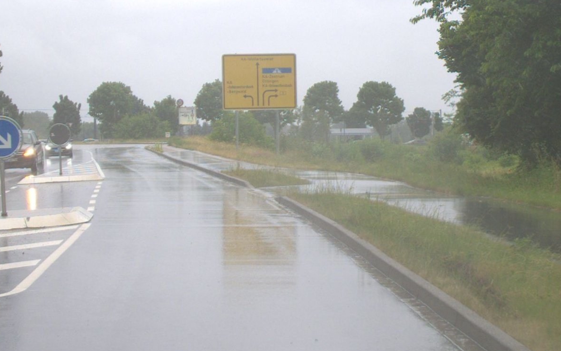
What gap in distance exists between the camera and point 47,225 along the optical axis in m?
24.4

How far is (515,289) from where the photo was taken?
13.2 m

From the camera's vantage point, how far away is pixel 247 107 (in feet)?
258

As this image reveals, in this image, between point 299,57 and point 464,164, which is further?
point 299,57

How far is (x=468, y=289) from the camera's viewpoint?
1330cm

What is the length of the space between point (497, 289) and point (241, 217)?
6518cm

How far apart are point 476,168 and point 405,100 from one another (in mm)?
37925

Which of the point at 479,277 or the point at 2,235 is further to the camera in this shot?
the point at 2,235

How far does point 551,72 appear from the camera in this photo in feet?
113

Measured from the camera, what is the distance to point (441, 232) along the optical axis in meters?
19.1

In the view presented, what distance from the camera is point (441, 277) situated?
1465cm

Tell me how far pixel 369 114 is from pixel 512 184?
149 ft

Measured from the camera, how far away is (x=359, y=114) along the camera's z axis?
78726 millimetres

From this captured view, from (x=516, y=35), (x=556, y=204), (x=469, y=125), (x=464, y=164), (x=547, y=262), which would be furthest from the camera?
(x=469, y=125)

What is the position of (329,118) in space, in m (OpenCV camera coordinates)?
(2.39, -2.75, 78.92)

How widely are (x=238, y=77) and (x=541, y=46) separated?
44150 mm

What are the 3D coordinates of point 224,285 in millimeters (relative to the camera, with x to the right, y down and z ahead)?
(-2715, 5322, 78625)

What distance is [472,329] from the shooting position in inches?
471

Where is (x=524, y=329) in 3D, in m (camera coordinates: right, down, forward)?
(1.70, 1.07, 11.32)

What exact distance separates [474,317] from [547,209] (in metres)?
17.2

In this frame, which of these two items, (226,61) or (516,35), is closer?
(516,35)

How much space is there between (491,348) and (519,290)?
232 centimetres

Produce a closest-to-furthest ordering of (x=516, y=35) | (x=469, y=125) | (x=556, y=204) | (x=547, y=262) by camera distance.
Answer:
1. (x=547, y=262)
2. (x=556, y=204)
3. (x=516, y=35)
4. (x=469, y=125)
